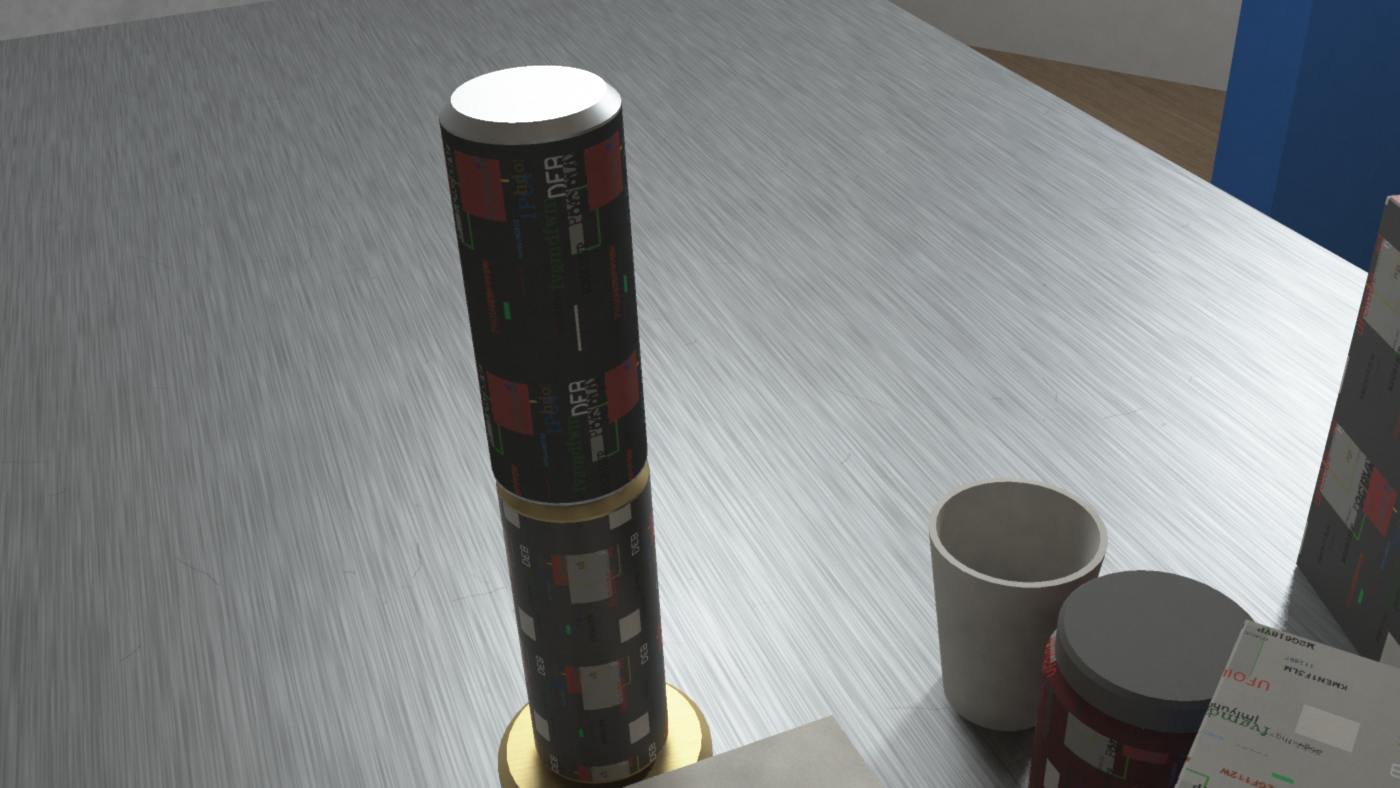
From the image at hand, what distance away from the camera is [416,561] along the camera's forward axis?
70.3cm

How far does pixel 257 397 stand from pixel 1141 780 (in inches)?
22.35

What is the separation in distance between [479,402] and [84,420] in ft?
0.77

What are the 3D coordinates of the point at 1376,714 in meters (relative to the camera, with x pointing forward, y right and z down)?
(0.323, 0.157, 0.075)

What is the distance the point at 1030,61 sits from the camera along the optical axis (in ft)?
11.53

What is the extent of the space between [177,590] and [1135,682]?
1.518 ft

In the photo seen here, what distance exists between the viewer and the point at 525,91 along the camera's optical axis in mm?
404

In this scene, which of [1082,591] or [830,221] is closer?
[1082,591]

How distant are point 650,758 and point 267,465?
348 millimetres

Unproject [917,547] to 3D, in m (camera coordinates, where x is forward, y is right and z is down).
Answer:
(0.696, 0.109, 0.077)

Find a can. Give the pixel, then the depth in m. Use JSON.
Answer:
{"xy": [590, 631], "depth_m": 0.484}

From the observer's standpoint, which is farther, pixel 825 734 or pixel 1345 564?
pixel 1345 564

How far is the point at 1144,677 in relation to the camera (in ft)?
1.56

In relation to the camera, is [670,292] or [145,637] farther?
[670,292]

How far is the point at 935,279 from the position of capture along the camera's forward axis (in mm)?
930

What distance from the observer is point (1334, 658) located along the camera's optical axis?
339mm

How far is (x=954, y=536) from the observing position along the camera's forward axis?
1.947ft

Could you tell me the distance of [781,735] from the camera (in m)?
0.51

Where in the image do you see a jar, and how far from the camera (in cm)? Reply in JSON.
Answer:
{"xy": [1130, 680], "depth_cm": 47.4}
